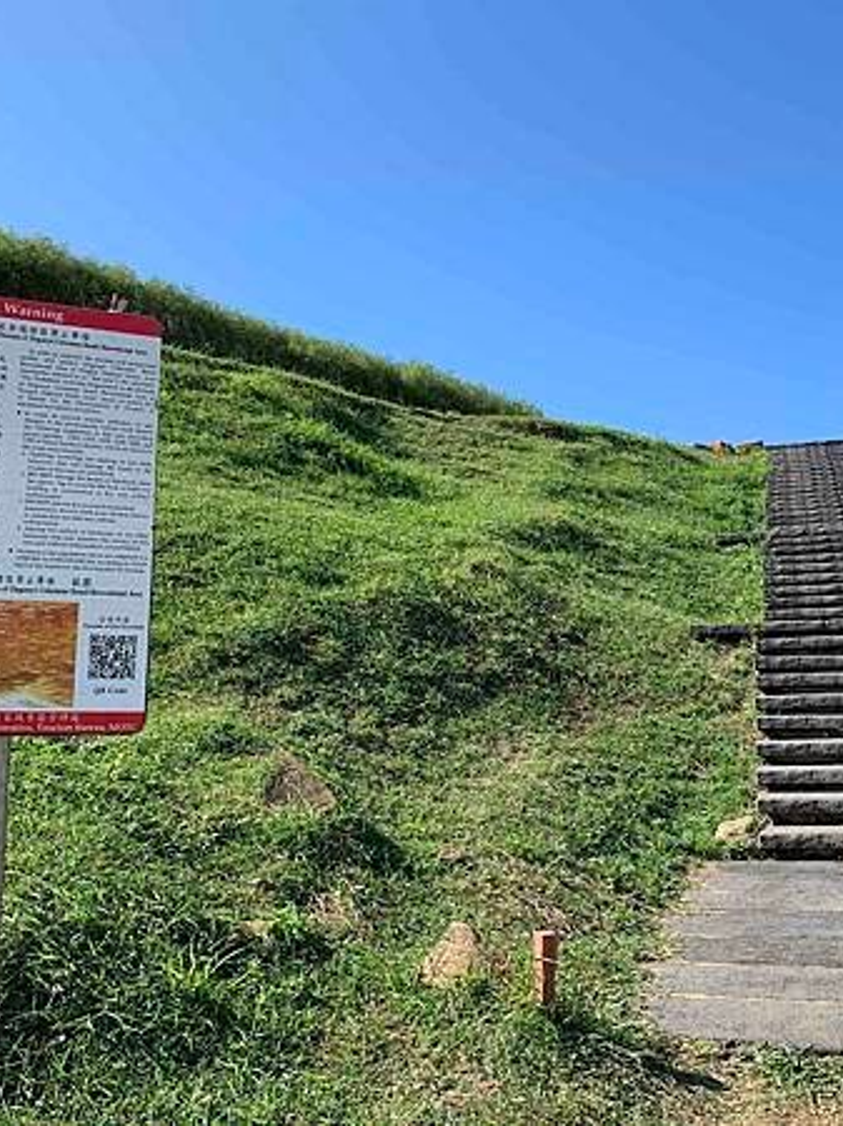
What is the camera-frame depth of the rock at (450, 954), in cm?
392.8
